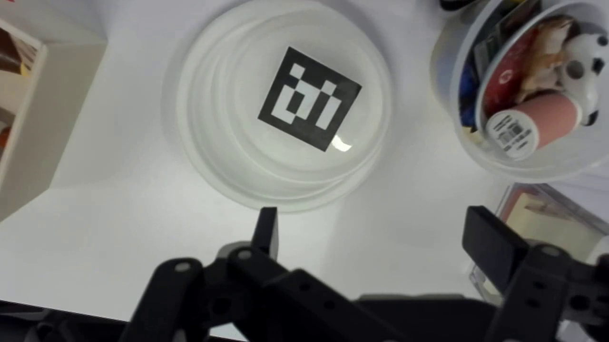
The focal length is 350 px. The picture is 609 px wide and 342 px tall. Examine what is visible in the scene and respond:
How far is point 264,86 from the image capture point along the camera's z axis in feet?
0.788

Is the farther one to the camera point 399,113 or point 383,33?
point 399,113

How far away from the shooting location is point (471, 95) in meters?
0.203

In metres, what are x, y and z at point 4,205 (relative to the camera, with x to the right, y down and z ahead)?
(-0.193, 0.021, 0.223)

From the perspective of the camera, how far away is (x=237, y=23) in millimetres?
218

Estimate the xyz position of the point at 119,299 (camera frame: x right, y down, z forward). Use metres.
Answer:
(-0.172, 0.116, 0.321)

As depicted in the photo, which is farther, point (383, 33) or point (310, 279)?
point (383, 33)

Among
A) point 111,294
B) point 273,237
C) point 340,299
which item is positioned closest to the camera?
point 340,299

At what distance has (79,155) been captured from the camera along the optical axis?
26.4cm

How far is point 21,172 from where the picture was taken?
0.220 m

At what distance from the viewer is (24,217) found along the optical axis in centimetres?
28.5

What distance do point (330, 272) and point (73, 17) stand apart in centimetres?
27.3

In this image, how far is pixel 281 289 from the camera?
9.0cm

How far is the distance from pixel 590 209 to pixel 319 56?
0.869ft

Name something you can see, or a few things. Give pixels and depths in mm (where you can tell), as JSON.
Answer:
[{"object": "square black-and-white marker", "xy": [309, 99], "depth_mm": 239}, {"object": "pink barcoded cylinder", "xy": [554, 118], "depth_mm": 194}, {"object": "round white plastic dish", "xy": [244, 133], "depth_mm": 255}, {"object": "pale wooden box", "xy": [73, 90], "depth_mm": 224}, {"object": "flat clear case", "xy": [557, 218]}, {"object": "clear plastic tub", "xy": [445, 75]}]

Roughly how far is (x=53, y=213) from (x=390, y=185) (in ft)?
0.899

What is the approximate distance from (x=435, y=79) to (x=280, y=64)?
108 mm

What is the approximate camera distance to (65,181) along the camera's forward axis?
0.893 feet
